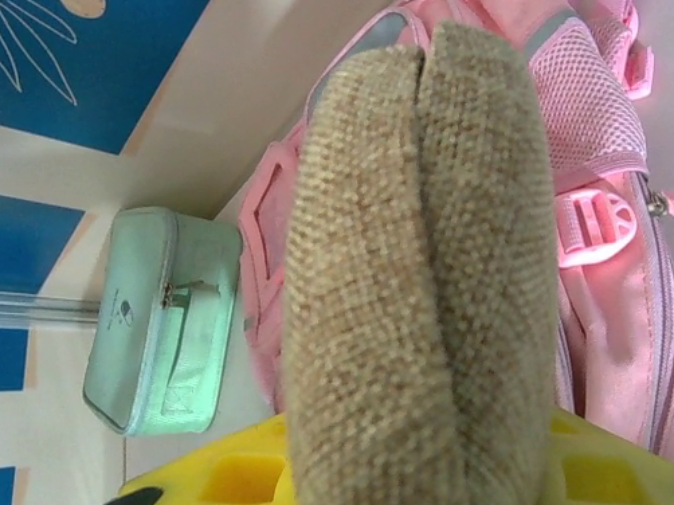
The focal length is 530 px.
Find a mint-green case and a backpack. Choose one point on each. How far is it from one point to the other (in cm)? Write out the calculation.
Mint-green case: at (161, 336), depth ≈ 55.4 cm
Backpack: at (627, 337), depth ≈ 20.6 cm
Difference across the image ≈ 35.8 cm
Depth difference = 55.4 − 20.6 = 34.8 cm
Distance = √(difference across the image² + depth difference²) = √(35.8² + 34.8²) = 49.9 cm
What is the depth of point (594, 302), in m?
0.21
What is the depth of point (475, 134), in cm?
6.3
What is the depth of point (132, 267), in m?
0.63
